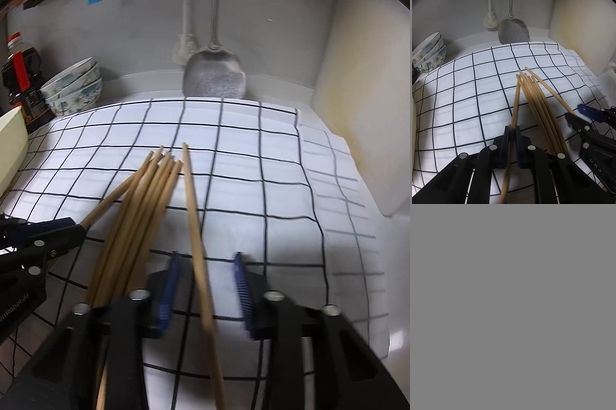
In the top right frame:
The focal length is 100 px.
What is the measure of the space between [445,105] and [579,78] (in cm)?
29.4

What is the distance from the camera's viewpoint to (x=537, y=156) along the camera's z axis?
67mm

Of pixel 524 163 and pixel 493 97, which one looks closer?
pixel 524 163

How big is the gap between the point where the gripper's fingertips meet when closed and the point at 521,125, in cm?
1.5

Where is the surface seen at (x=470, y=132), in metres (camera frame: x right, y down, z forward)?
(-0.061, 0.042, 0.123)

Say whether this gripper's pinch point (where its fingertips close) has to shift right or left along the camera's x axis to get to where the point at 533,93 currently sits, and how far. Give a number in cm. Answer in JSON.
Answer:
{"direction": "right", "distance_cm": 3.5}

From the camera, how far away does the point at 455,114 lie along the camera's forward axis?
136 mm

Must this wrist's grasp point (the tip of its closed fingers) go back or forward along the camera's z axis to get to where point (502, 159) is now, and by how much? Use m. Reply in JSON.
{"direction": "back", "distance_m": 0.060}

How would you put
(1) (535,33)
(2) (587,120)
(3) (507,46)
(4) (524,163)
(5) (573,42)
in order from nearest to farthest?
(4) (524,163), (2) (587,120), (3) (507,46), (5) (573,42), (1) (535,33)

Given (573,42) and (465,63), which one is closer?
(465,63)

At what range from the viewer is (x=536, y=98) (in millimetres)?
151

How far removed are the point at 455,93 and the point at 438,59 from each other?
13.4 centimetres

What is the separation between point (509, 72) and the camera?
188mm

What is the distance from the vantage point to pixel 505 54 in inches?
8.01

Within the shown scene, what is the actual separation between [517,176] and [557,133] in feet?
0.26

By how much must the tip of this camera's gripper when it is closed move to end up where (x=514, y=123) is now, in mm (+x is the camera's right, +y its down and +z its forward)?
(3, -9, 2)

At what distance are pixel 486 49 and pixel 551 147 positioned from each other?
233 mm

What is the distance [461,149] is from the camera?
10.8 cm

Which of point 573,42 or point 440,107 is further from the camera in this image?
point 573,42

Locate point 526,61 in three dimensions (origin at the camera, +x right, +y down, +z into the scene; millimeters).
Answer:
(30, -94, 206)

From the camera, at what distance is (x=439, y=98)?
5.93 inches

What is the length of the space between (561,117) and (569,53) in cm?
21.9

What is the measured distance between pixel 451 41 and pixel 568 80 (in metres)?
0.37

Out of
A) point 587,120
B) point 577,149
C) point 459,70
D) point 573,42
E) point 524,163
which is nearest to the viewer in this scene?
point 524,163

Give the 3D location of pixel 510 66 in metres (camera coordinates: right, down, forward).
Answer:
(-0.007, -0.076, 0.196)

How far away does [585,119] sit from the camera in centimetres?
13.6

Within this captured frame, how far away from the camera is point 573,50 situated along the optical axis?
259 millimetres
